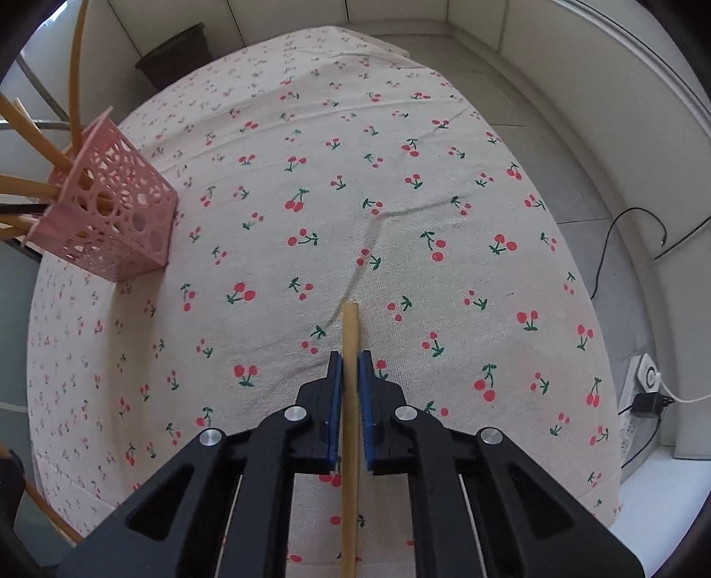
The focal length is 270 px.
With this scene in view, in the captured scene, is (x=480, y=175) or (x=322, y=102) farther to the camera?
(x=322, y=102)

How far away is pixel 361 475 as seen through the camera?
0.363ft

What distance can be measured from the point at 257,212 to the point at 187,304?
0.073 m

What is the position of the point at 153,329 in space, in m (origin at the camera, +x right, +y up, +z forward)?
(-0.132, -0.023, 0.147)

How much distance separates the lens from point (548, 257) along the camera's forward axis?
0.433ft

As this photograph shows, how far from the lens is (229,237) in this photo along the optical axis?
0.160 meters

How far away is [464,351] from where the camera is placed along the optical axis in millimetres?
124

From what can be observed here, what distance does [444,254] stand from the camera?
0.140 m

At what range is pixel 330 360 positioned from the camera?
0.366ft

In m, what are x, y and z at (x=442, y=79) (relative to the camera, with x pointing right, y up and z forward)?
(0.092, 0.216, 0.201)

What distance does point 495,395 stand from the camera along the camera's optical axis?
115mm

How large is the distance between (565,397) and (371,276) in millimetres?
130

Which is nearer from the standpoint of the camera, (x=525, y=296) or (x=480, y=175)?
(x=525, y=296)

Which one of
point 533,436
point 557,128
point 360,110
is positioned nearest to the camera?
point 533,436

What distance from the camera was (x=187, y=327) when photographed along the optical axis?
0.474 feet

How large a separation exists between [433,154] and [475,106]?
1.979 feet

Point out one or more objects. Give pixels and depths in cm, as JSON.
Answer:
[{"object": "cherry cloth", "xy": [400, 200], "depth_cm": 15.3}]

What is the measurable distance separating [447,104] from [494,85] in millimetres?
707
